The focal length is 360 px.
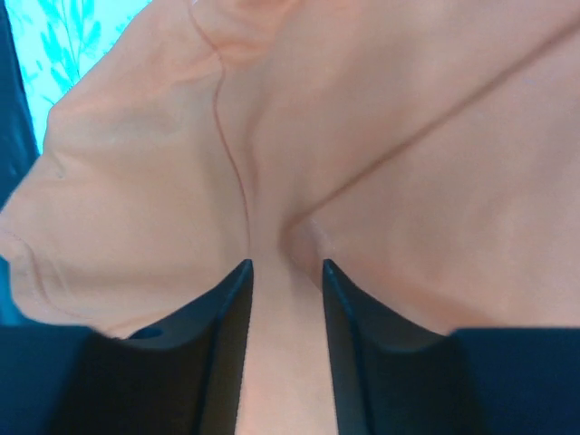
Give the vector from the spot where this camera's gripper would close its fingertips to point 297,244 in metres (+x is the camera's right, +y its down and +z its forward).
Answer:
(0.005, -0.008, 0.024)

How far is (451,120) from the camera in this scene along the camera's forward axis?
14.3 centimetres

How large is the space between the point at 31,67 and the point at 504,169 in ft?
0.76

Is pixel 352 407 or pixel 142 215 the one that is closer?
pixel 352 407

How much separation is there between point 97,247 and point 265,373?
0.12m

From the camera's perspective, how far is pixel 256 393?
20.9 cm

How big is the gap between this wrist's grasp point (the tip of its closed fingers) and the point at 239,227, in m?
0.04

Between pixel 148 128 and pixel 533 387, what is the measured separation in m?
0.18

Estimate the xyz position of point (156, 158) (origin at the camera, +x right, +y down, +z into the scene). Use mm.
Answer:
(-67, -32, 178)

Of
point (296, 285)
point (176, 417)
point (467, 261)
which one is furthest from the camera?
point (296, 285)

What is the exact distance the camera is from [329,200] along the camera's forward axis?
165 mm

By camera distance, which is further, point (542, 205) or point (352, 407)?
point (542, 205)

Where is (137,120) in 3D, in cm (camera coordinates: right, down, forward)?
(-7.5, -4.9, 17.3)

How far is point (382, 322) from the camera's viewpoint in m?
0.08

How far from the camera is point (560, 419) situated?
2.9 centimetres

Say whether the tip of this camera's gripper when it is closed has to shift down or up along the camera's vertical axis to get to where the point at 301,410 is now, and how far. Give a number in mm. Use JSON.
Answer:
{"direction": "down", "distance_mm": 89}

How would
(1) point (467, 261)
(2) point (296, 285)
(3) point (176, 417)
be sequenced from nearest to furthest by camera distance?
(3) point (176, 417) < (1) point (467, 261) < (2) point (296, 285)

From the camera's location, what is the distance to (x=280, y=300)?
186 millimetres

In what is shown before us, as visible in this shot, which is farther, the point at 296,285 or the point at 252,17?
the point at 296,285

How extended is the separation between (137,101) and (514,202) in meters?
0.18

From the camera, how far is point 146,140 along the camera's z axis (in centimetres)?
17.6

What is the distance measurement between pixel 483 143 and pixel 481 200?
0.02 metres

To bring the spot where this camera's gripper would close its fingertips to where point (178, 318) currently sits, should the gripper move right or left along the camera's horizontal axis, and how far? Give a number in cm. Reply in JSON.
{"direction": "left", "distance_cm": 2.6}

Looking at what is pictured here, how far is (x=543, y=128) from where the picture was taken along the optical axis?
13.7cm

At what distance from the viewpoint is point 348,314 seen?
88 mm

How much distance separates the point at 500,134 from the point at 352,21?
0.07 meters

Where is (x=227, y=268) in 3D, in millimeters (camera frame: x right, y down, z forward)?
(-33, 25, 187)
